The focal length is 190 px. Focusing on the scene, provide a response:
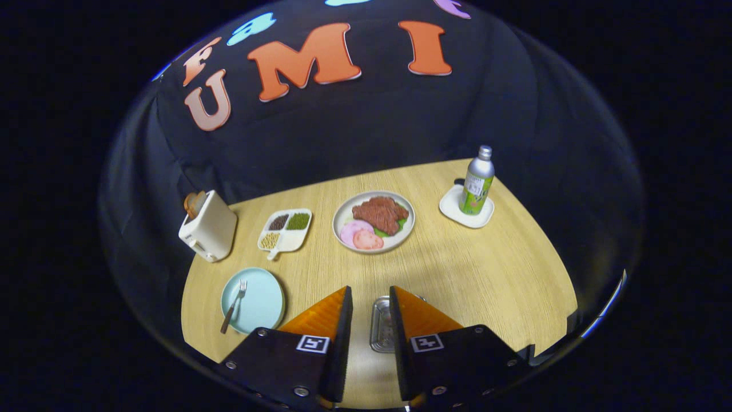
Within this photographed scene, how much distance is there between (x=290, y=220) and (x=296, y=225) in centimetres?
3.8

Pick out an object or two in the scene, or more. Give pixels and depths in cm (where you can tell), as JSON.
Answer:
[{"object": "table", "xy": [486, 269], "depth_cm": 32.6}, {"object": "pale blue plate", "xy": [260, 297], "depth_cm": 34.3}, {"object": "metal container", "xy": [380, 323]}, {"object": "fork", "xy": [231, 309], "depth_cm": 29.7}]

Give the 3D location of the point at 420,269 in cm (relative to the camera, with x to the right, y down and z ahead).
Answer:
(10.1, 13.3, 36.1)

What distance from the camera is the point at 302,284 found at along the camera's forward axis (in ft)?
1.22

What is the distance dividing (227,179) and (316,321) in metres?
0.98

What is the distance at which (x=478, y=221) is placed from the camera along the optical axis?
0.42m

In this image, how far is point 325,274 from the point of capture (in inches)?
15.23

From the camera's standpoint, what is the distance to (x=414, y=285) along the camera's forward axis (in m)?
0.34

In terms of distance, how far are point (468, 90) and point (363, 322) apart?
812mm

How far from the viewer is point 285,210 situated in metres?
0.57

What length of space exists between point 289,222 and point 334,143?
0.36 m

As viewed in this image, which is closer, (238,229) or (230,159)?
(238,229)

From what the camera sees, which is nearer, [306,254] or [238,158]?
[306,254]

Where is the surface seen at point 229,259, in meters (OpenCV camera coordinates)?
(-0.451, 0.168, 0.456)

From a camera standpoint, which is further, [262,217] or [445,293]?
[262,217]

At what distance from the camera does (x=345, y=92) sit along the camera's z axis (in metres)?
0.47

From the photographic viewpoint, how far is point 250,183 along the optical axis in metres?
0.76

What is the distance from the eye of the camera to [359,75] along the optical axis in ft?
1.39
